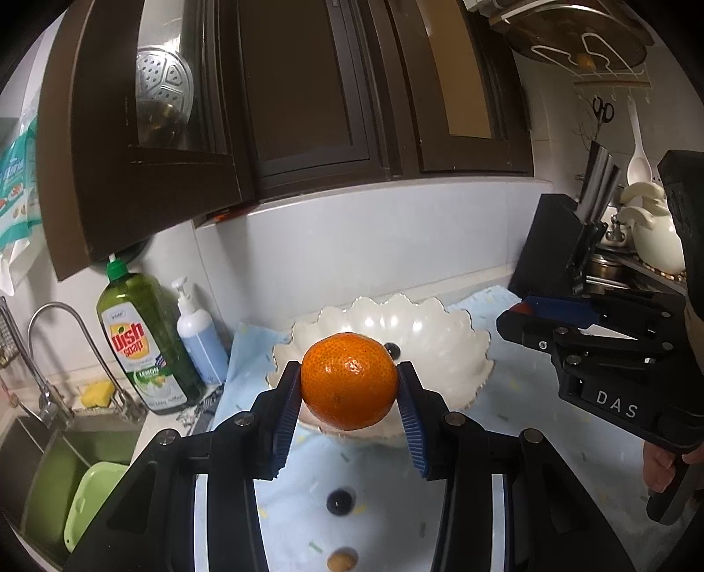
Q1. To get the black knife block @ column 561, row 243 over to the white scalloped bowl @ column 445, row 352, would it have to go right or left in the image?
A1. left

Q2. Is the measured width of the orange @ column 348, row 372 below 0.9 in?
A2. No

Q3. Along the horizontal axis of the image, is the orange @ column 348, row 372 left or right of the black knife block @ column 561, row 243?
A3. left

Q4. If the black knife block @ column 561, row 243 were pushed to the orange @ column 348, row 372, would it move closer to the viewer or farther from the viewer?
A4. closer

